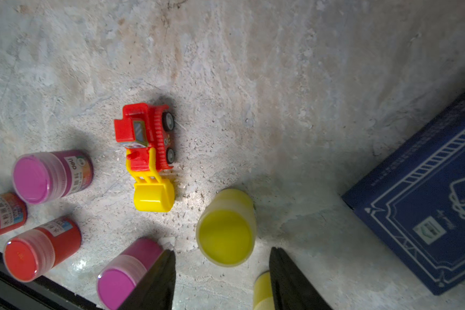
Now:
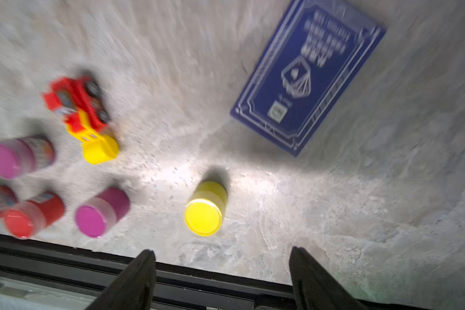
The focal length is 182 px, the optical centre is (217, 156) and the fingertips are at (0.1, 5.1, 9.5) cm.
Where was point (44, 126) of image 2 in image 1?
[90, 143]
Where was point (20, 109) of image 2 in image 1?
[69, 116]
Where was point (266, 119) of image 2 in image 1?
[409, 234]
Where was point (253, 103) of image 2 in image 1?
[395, 208]
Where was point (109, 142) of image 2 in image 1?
[168, 189]
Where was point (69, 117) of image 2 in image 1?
[134, 151]
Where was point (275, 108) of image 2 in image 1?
[427, 224]
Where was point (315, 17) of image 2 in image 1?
out of view
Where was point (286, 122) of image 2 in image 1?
[439, 247]
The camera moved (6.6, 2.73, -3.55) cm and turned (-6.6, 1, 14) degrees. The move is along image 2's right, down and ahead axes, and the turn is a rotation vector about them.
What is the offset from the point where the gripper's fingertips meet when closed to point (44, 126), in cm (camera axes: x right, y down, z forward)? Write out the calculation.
Same point in image 1: (90, 143)
Lens distortion: small
Without the rotation = (90, 143) rotated by (6.6, -1, -14) degrees = (83, 154)
Disparity in x = 83 - 44 = 39 px
Pixels from centre = 83 - 217 = -134 px
Depth = (focal length × move right - pixels from centre × move ahead) / disparity = (182 × 6.6 - (-134) × (-3.55)) / 39 = (1201.2 - 475.7) / 39 = 725.5 / 39 = 18.6 cm
Right of the camera ≈ -17.9 cm
Down from the camera ≈ -2.9 cm
From the fingertips = (right, down, depth) - fingertips = (-17.9, -2.9, 18.6) - (0.1, 5.1, 9.5) = (-18.0, -8.0, 9.1) cm
Is that point where the fingertips would close? no
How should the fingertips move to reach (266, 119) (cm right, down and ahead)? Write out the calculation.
Same point in image 1: (409, 234)
Lens distortion: small
Without the rotation = (409, 234) rotated by (6.6, -1, -14) degrees = (408, 164)
Disparity in x = 408 - 266 = 142 px
Pixels from centre = 408 - 217 = 191 px
Depth = (focal length × move right - pixels from centre × move ahead) / disparity = (182 × 6.6 - 191 × (-3.55)) / 142 = (1201.2 - (-678.05)) / 142 = 1879.25 / 142 = 13.2 cm
Right of the camera ≈ 3.6 cm
Down from the camera ≈ -2.5 cm
From the fingertips = (right, down, depth) - fingertips = (3.6, -2.5, 13.2) - (0.1, 5.1, 9.5) = (3.5, -7.6, 3.7) cm
Is that point where the fingertips would close? no
